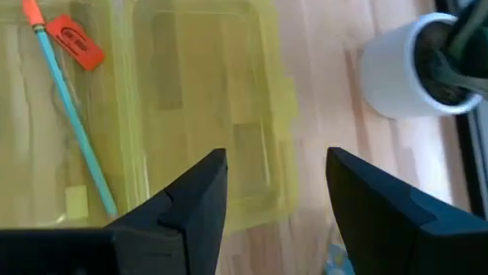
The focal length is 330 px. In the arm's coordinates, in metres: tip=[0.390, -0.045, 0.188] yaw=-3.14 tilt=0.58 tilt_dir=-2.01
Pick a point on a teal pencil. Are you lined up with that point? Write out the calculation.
Teal pencil: pixel (76, 120)
Going straight down, the gripper lands at: (201, 160)
Error right in the picture ≈ -0.103 m
Error up in the picture ≈ 0.031 m
Picture right, in the arm's axes = (cos(yaw), sin(yaw)) = (cos(-3.14), sin(-3.14)) = (-1.000, -0.002)
Picture up, in the arm's axes = (-sin(yaw), cos(yaw)) = (0.002, -1.000)
Move = error right · picture right + error up · picture up = -0.103 · (-1.000, -0.002) + 0.031 · (0.002, -1.000) = (0.103, -0.031) m
Target = tip + move = (0.390, -0.045) + (0.103, -0.031) = (0.493, -0.076) m
Length of the move = √(0.103² + (-0.031)²) = 0.108 m
Lined up (within 0.02 m)? 0.108 ≥ 0.02, so no
